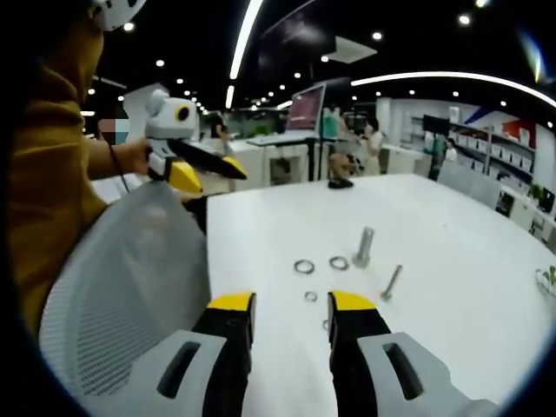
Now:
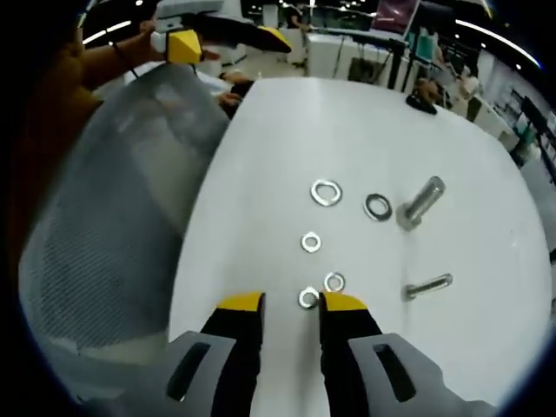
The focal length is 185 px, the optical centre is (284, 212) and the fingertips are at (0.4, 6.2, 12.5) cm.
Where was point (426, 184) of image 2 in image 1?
[362, 234]
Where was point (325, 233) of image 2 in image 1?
[314, 288]
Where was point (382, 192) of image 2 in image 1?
[337, 254]
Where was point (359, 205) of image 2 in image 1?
[327, 266]
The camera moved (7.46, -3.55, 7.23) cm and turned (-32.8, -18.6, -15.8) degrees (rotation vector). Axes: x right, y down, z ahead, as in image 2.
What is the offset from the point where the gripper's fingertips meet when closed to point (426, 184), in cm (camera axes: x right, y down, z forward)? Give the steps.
Match in image 1: (362, 234)
Lens distortion: too large to triangulate
Depth by eye ≈ 13.4 cm
Right of the camera ≈ 13.4 cm
Down from the camera ≈ -2.6 cm
Offset = (right, down, depth) - fingertips = (13.4, -2.6, 13.4) - (0.4, 6.2, 12.5) = (13.0, -8.8, 0.9) cm
Between the fingers? no
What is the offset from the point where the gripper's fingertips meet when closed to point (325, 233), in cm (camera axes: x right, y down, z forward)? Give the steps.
Match in image 1: (314, 288)
Lens distortion: small
With the camera's turn undone = (314, 288) rotated by (32.8, 18.6, 15.8) degrees = (369, 194)
Disparity in x = 369 - 325 = 44 px
Pixels from centre = 369 - 284 = 85 px
Depth = (focal length × move right - pixels from centre × move ahead) / disparity = (185 × 7.46 - 85 × 7.23) / 44 = (1380.1 - 614.55) / 44 = 765.55 / 44 = 17.4 cm
Right of the camera = (x - centre x) × depth / focal length = (325 - 284) × 17.4 / 185 = 3.9 cm
Down from the camera = (y - centre y) × depth / focal length = (233 - 212) × 17.4 / 185 = 2.0 cm
Offset = (right, down, depth) - fingertips = (3.9, 2.0, 17.4) - (0.4, 6.2, 12.5) = (3.5, -4.2, 4.9) cm
Between the fingers? no
